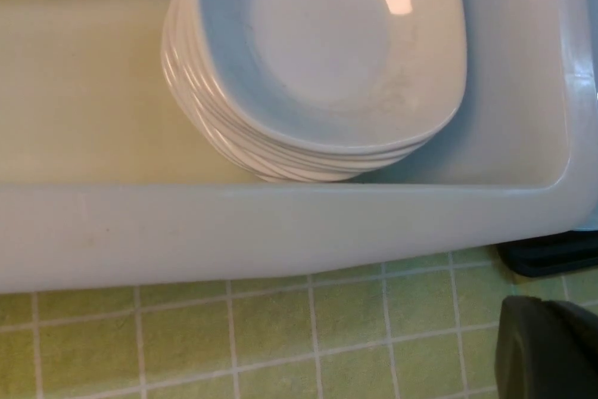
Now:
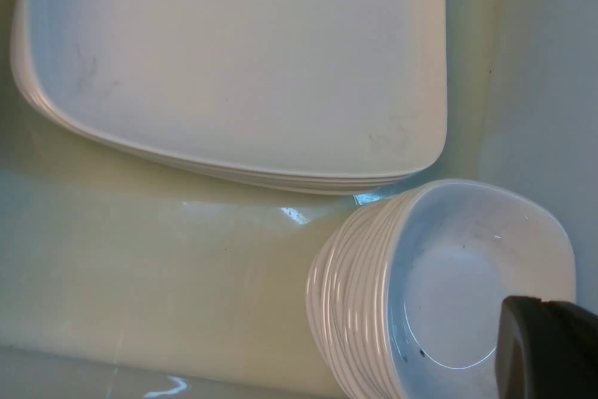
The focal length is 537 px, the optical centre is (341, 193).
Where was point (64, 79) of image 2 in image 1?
out of view
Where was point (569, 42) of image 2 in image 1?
out of view
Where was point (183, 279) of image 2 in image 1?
[28, 93]
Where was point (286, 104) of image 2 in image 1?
out of view
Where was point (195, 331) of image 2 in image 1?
[59, 144]
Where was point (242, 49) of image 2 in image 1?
out of view
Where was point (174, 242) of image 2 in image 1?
[6, 55]
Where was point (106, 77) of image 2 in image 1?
out of view
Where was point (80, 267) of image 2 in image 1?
out of view
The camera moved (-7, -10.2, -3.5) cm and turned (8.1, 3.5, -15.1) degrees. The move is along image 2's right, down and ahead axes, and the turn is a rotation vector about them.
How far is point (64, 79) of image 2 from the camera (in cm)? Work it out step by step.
Same point in image 1: out of view, so can't triangulate
Depth by eye: about 25.3 cm
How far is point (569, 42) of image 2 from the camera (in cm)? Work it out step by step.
Same point in image 1: out of view, so can't triangulate
Depth by eye: about 37.3 cm
